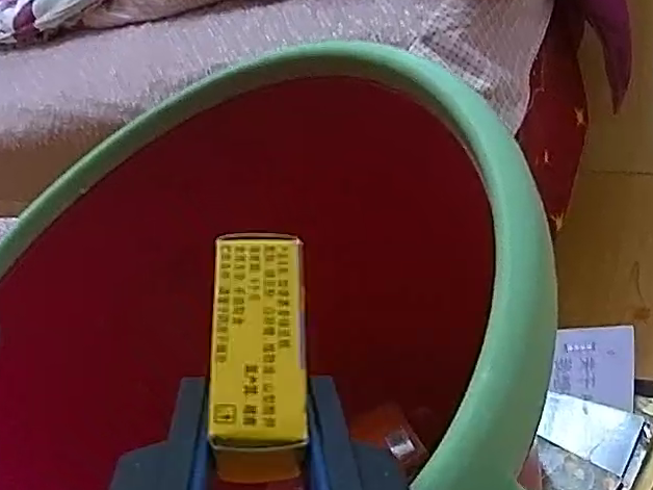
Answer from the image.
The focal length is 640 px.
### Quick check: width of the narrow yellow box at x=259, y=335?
0.017 m.

